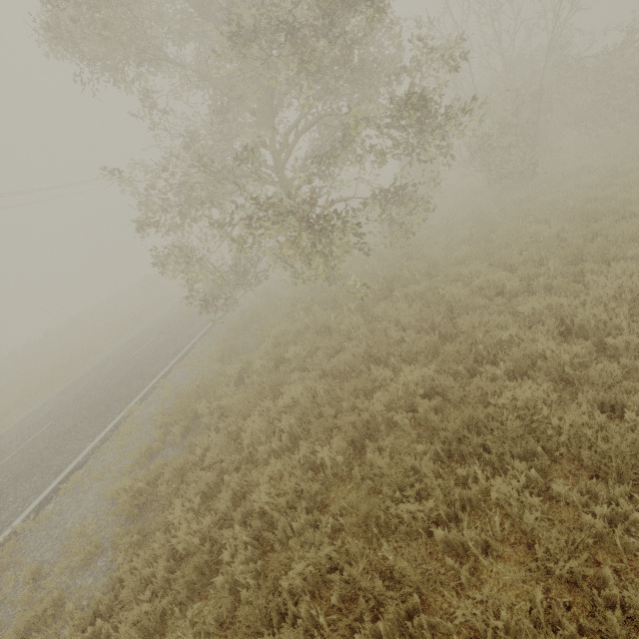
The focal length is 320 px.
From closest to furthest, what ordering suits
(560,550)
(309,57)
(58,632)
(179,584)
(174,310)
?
(560,550), (179,584), (58,632), (309,57), (174,310)

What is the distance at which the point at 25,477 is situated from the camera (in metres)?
8.34

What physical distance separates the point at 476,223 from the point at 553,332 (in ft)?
28.5

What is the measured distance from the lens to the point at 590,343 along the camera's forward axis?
5.25m

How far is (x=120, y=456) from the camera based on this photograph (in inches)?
311

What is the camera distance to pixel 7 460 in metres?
9.63

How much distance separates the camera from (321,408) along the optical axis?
247 inches

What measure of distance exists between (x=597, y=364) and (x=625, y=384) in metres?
0.43

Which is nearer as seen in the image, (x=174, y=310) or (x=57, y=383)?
(x=57, y=383)

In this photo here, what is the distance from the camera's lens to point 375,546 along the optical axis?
3.72 m

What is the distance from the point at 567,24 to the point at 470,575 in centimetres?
2694

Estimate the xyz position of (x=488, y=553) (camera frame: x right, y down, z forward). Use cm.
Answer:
(182, 252, 344)

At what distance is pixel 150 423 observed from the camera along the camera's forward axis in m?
8.83

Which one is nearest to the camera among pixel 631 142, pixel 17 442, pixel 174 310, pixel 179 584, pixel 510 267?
pixel 179 584

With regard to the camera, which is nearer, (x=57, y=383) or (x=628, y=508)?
(x=628, y=508)

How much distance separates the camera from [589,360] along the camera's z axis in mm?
5195

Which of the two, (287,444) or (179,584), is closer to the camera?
(179,584)

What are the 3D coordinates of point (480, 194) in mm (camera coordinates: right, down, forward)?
(8509, -6612, 16859)

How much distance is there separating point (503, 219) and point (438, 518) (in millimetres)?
11531

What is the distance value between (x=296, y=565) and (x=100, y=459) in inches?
277

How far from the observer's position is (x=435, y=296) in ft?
27.2

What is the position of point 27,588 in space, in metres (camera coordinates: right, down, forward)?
(-4.84, 4.46, 5.30)

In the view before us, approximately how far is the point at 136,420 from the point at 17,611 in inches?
183
